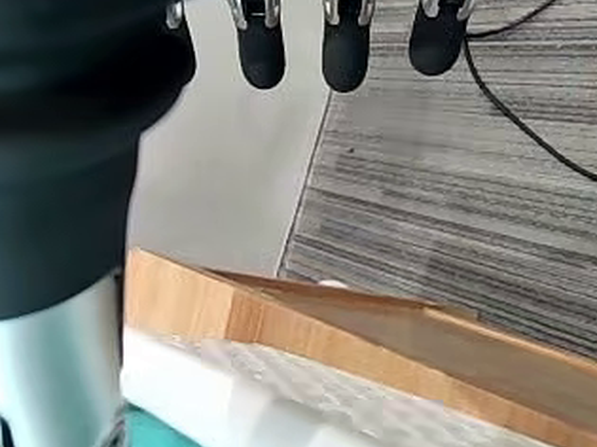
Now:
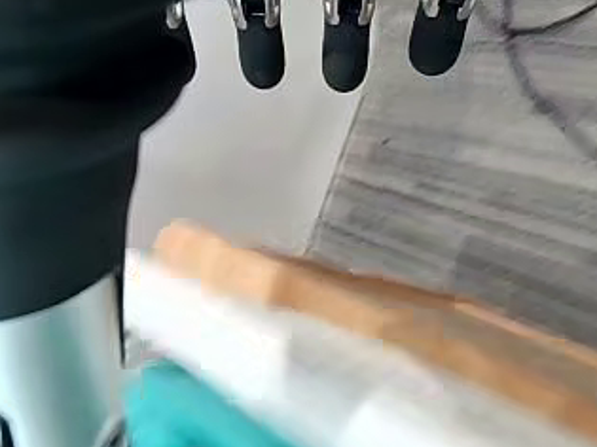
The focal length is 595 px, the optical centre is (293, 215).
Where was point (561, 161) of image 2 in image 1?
[521, 160]
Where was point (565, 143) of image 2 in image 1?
[524, 142]
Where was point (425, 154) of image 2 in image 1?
[392, 159]
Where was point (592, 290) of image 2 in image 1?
[557, 285]
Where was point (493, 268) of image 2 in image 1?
[463, 268]
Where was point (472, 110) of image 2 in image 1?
[434, 114]
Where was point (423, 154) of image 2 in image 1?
[390, 160]
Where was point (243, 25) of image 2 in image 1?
on the gripper
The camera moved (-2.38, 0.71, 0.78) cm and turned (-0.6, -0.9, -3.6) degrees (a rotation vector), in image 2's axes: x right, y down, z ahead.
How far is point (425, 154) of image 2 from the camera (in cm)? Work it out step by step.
Same point in image 1: (392, 159)
Lens distortion: small
Without the rotation = (392, 159) rotated by (0.6, 0.9, 3.6) degrees = (405, 159)
Disparity in x = 405 - 425 = -20 px
Pixels from centre = 405 - 293 = 112 px
Depth = (focal length * move right - pixels from centre * move ahead) / disparity = (595 * (-2.38) - 112 * 0.78) / (-20) = (-1416.1 - 87.36) / (-20) = -1503.46 / (-20) = 75.2 cm
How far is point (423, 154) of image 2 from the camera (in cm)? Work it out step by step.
Same point in image 1: (390, 160)
Lens distortion: small
Without the rotation = (390, 160) rotated by (0.6, 0.9, 3.6) degrees = (403, 160)
Disparity in x = 403 - 423 = -20 px
Pixels from centre = 403 - 293 = 110 px
Depth = (focal length * move right - pixels from centre * move ahead) / disparity = (595 * (-2.38) - 110 * 0.78) / (-20) = (-1416.1 - 85.8) / (-20) = -1501.9 / (-20) = 75.1 cm
